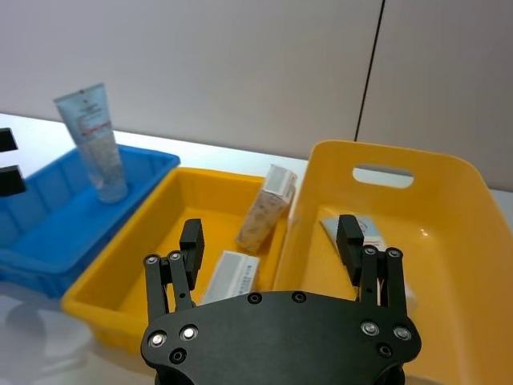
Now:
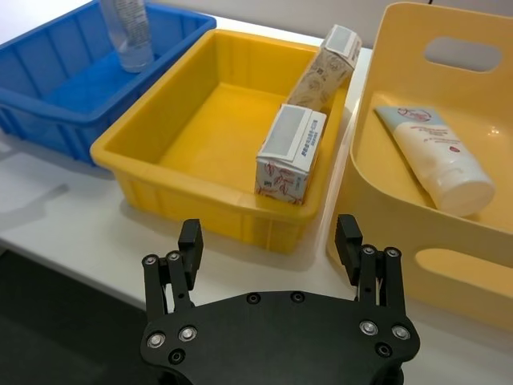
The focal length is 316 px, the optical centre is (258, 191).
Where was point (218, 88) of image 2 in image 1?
[184, 212]
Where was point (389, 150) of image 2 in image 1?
[334, 260]
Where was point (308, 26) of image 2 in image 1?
[262, 146]
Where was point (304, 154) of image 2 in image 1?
hidden
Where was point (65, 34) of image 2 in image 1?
[49, 179]
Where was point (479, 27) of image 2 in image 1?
[389, 157]
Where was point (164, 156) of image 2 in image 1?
[133, 286]
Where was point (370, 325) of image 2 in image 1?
on the gripper
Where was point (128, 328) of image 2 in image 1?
out of view
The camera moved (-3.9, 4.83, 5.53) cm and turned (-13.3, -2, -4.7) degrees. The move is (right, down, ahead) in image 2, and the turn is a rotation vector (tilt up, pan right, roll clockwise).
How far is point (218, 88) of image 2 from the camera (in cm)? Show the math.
In image 1: (184, 212)
Lens distortion: small
With the camera's turn undone = (184, 212) rotated by (13.3, 2, 4.7) degrees = (196, 133)
Shift in y = 133 - 88 = 45 px
Pixels from centre = 133 - 191 = -58 px
Depth = (focal length * move down - pixels from centre * move ahead) / shift = (316 * 4.83 - (-58) * 5.53) / 45 = (1526.28 - (-320.74)) / 45 = 1847.02 / 45 = 41.0 cm
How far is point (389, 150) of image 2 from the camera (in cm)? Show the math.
In image 1: (334, 260)
Lens distortion: small
With the camera's turn undone = (334, 260) rotated by (13.3, 2, 4.7) degrees = (341, 192)
Shift in x = 341 - 389 = -48 px
Pixels from centre = 341 - 258 = 83 px
Depth = (focal length * move right - pixels from centre * move ahead) / shift = (316 * (-3.9) - 83 * 5.53) / (-48) = (-1232.4 - 458.99) / (-48) = -1691.39 / (-48) = 35.2 cm
